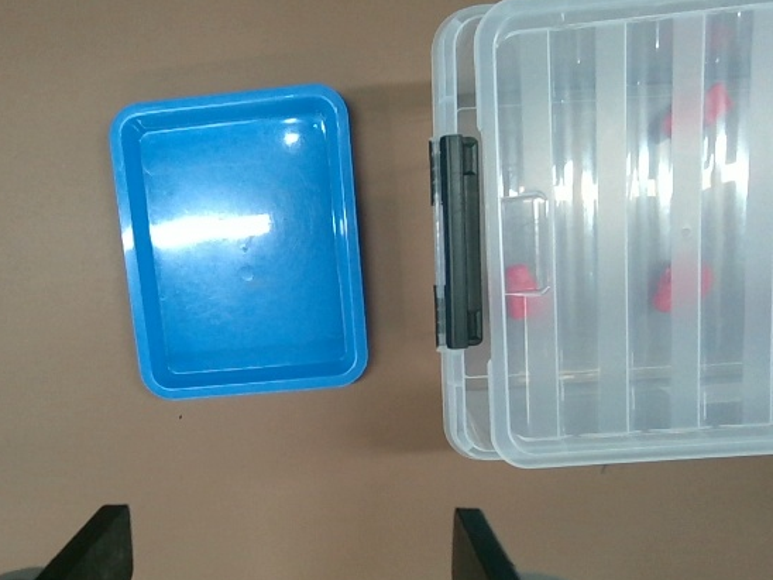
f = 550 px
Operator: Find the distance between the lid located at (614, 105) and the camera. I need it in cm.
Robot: It's 46.3 cm away.
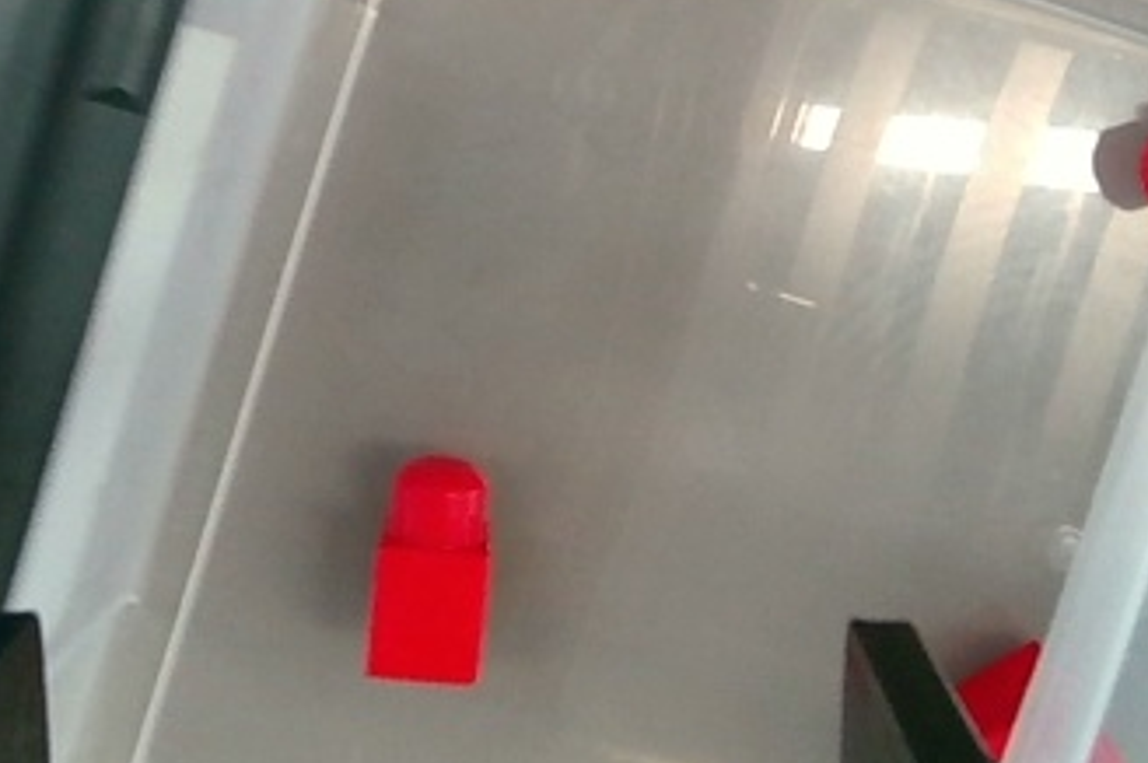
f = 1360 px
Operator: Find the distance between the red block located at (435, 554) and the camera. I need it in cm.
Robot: It's 36.2 cm away.
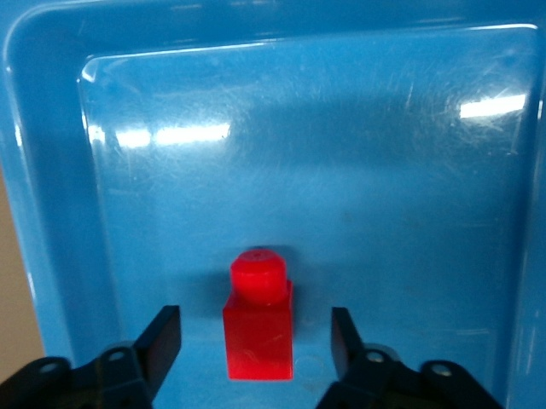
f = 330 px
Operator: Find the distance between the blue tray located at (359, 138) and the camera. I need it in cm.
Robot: It's 15.5 cm away.
